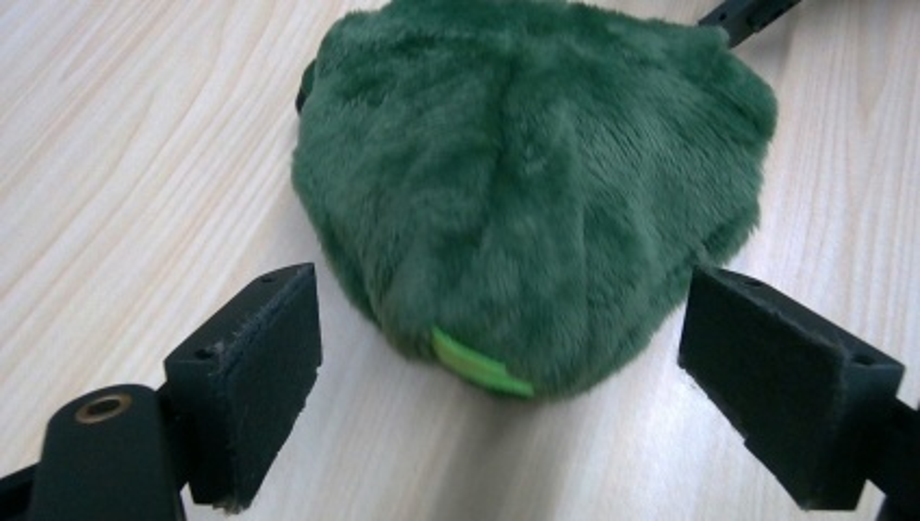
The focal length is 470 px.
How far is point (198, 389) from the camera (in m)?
0.065
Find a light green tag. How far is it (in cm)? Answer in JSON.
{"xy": [478, 361], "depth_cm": 12.5}
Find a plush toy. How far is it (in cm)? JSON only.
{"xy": [532, 183], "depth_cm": 12.4}
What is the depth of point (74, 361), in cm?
17.3
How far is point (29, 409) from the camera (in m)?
0.167
